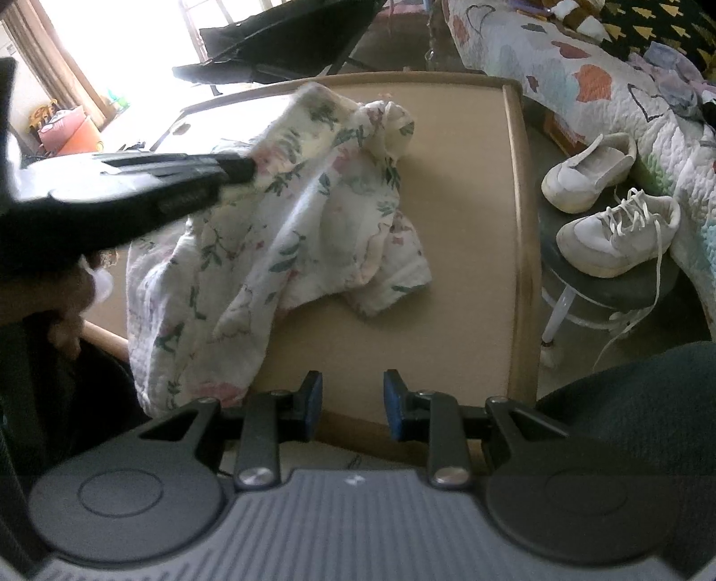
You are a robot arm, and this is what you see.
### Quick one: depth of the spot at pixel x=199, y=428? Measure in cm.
It's 7.1 cm away.

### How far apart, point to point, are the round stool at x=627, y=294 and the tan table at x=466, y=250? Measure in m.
approx 0.357 m

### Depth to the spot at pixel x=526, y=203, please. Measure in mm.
The camera is 210 mm from the spot at pixel x=526, y=203.

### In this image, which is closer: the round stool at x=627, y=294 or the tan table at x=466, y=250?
The nearer one is the tan table.

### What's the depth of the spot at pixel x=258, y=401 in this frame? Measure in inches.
That's 3.5 in.

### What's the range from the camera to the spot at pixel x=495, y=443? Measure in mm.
Roughly 77 mm.

